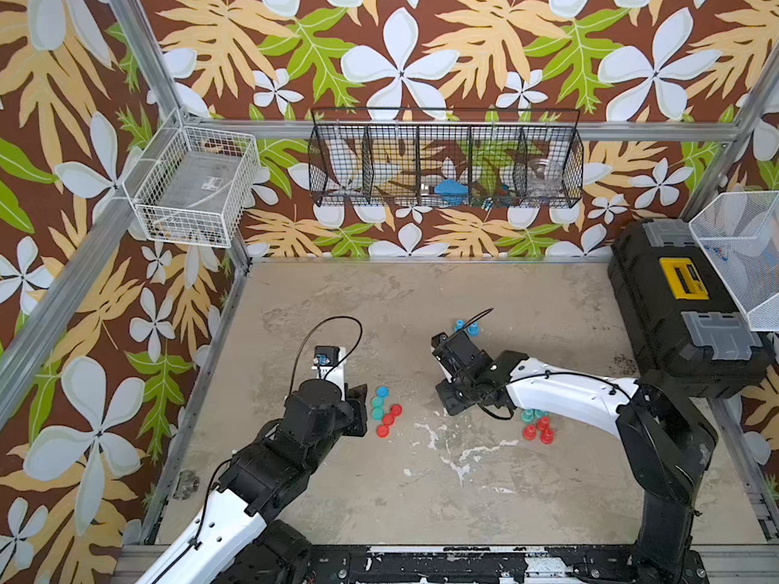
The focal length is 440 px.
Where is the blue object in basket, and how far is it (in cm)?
(451, 191), 95.9 cm
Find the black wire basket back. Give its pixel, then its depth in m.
(419, 158), 0.986 m
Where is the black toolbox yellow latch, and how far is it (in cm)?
(679, 325), 88.2 cm
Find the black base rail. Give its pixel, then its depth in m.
(609, 571), 0.760 m
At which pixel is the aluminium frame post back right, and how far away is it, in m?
(708, 171), 1.043 m
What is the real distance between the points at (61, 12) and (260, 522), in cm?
78.8
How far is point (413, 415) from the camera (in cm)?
94.7
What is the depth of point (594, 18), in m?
0.80
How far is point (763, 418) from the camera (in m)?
0.90
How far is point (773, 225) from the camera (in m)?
0.87
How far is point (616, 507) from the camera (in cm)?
83.3
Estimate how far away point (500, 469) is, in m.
0.88
